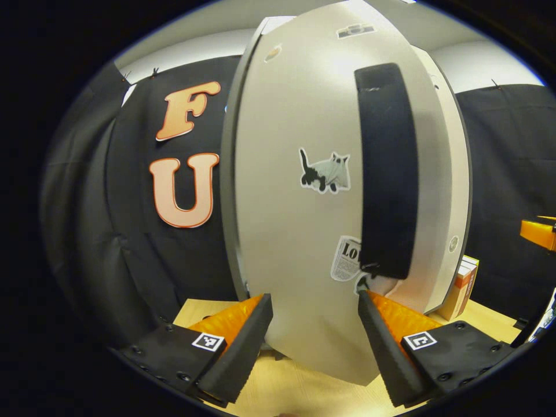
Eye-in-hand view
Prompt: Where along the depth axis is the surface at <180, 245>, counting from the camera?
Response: Roughly 766 mm.

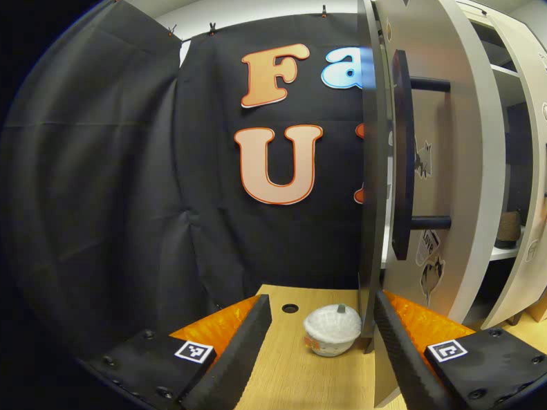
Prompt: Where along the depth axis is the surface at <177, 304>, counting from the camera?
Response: Roughly 882 mm.

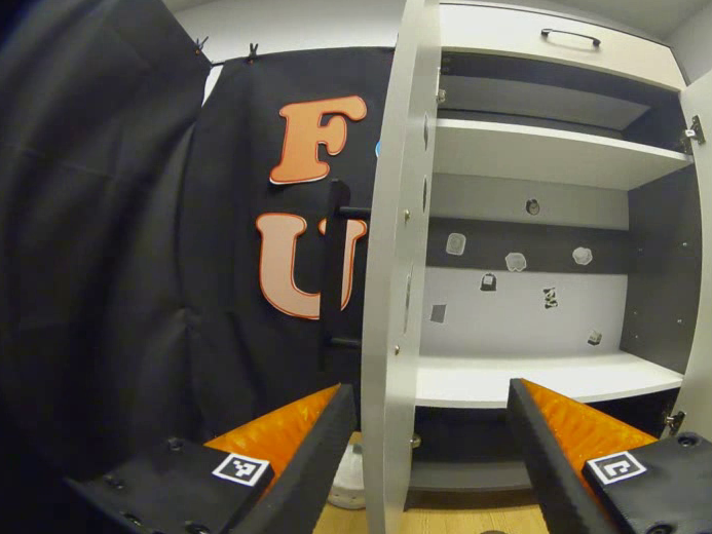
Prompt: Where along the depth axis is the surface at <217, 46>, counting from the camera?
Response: Roughly 1173 mm.

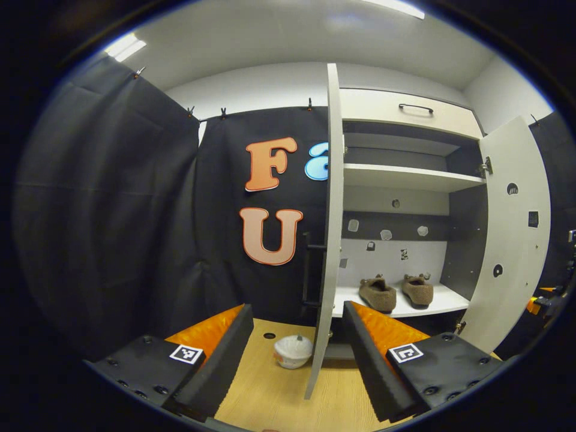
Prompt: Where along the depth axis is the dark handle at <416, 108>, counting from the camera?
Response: Roughly 423 mm.

